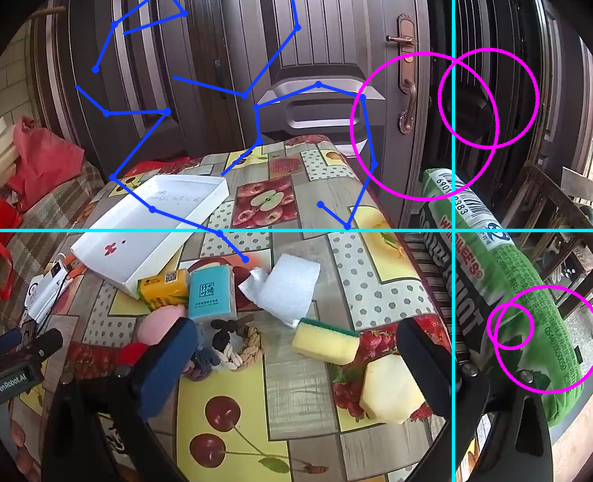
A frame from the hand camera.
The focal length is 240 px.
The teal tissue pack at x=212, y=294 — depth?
0.243m
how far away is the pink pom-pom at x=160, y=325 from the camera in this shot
0.221m
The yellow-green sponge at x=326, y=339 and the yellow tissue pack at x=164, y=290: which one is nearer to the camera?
the yellow-green sponge
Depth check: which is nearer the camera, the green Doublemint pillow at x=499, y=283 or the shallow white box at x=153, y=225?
the green Doublemint pillow
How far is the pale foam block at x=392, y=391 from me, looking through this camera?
0.162m
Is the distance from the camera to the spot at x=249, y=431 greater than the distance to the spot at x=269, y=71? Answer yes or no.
no
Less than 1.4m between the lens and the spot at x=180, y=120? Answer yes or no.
yes
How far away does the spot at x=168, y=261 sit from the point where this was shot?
0.355m
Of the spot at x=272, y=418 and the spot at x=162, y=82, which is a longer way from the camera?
the spot at x=162, y=82
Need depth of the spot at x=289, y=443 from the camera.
0.162m
